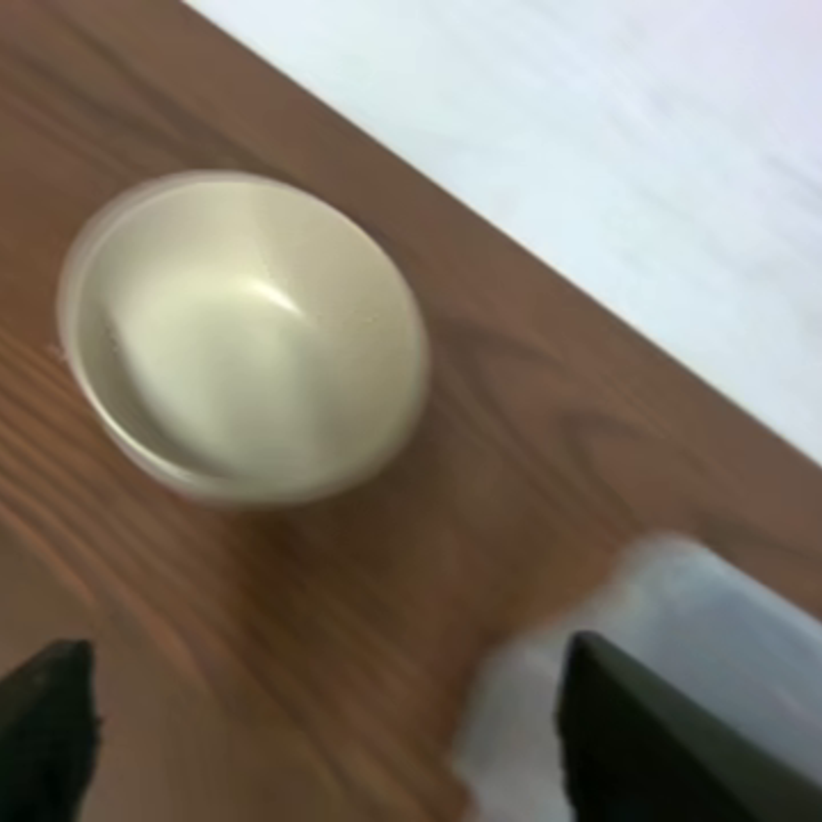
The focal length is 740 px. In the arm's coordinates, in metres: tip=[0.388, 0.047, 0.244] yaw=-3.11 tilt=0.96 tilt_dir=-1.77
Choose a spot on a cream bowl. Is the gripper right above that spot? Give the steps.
Cream bowl: at (240, 339)
Spot straight below the gripper: (120, 746)
Gap right in the picture: about 0.042 m
Gap up in the picture: about 0.209 m
Picture right, in the arm's axes = (cos(yaw), sin(yaw)) = (cos(-3.11), sin(-3.11)) = (-1.000, -0.032)
Picture up, in the arm's axes = (-sin(yaw), cos(yaw)) = (0.032, -1.000)
Move = gap right * picture right + gap up * picture up = 0.042 * (-1.000, -0.032) + 0.209 * (0.032, -1.000) = (-0.035, -0.210) m
Goal = tip + move = (0.388, 0.047) + (-0.035, -0.210) = (0.353, -0.163) m
Length of the move = sqrt((-0.035)^2 + (-0.210)^2) = 0.213 m
Lined up (within 0.02 m)? 0.213 >= 0.02, so no
